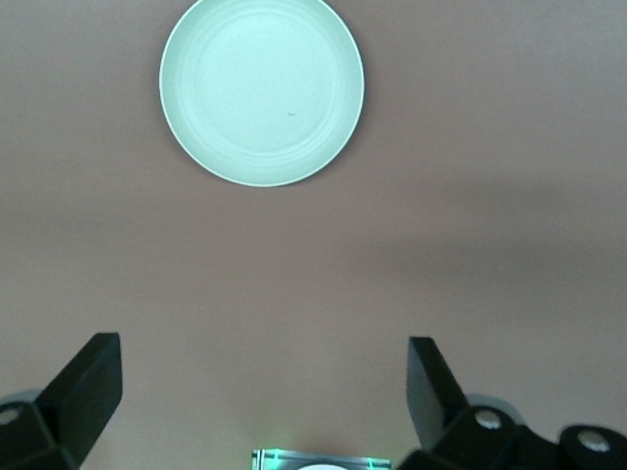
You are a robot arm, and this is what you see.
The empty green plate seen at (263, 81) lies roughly 42.5 cm from the fingertips.
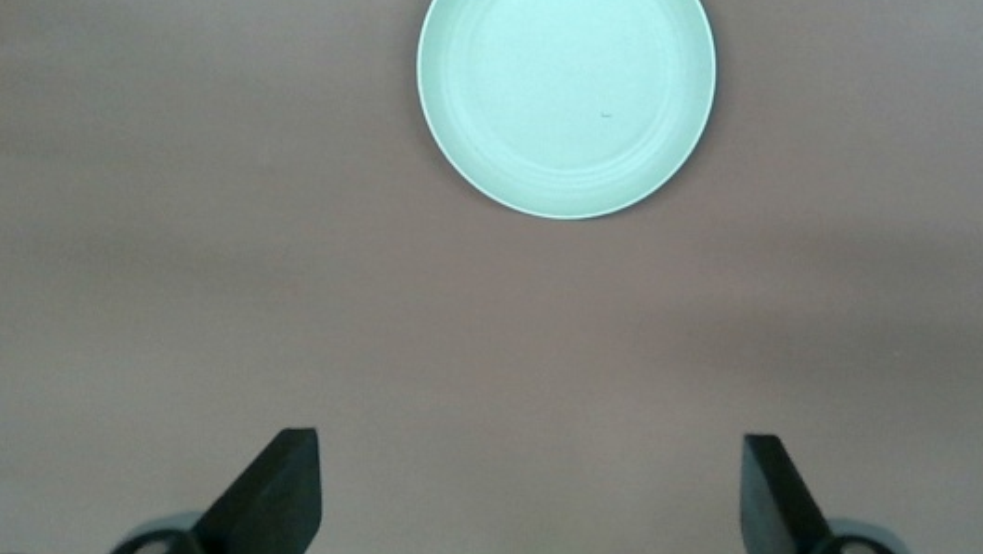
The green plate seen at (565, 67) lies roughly 42.7 cm from the fingertips.
